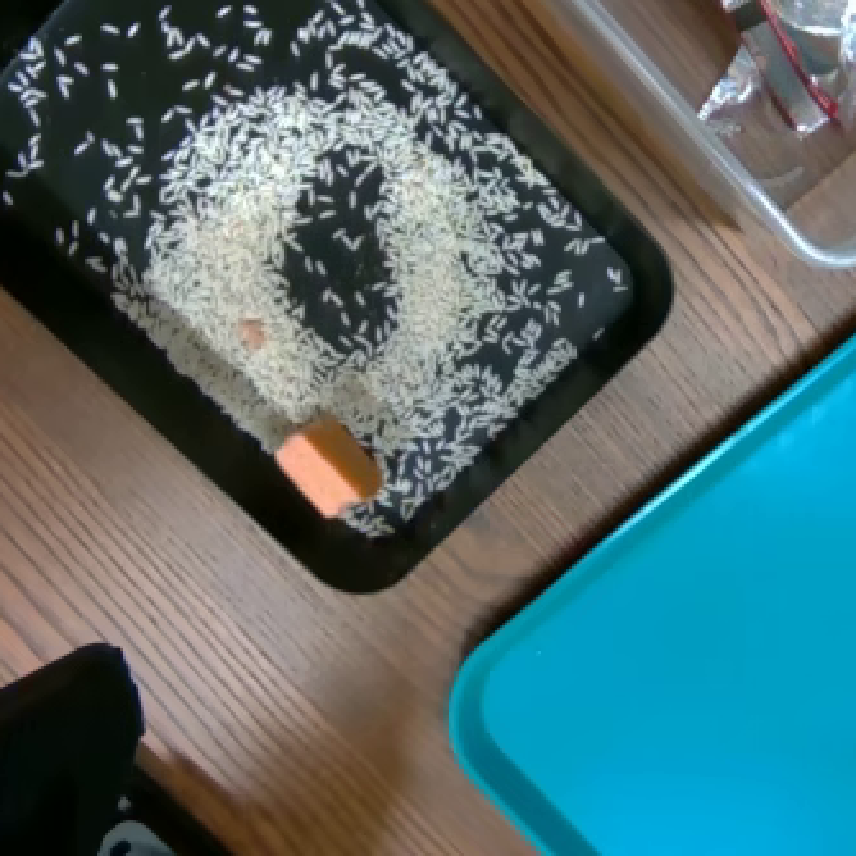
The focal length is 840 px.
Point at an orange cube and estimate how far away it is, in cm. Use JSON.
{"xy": [329, 467], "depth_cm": 32.3}
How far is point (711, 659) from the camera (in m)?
0.38
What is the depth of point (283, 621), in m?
0.38
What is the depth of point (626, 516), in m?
0.37
